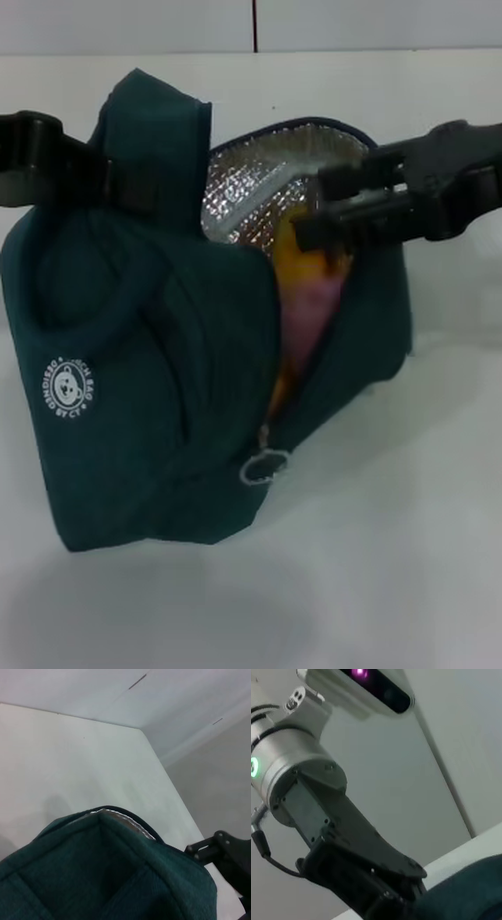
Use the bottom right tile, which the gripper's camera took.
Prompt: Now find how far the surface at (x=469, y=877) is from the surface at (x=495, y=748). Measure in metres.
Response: Approximately 0.725 m.

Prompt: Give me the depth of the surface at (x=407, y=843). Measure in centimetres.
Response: 149.2 cm, roughly.

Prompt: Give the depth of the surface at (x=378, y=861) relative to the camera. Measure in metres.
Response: Its depth is about 0.281 m.

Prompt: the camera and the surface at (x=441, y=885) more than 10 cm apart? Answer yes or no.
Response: Yes.

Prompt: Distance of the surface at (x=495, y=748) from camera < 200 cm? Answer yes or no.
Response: Yes.

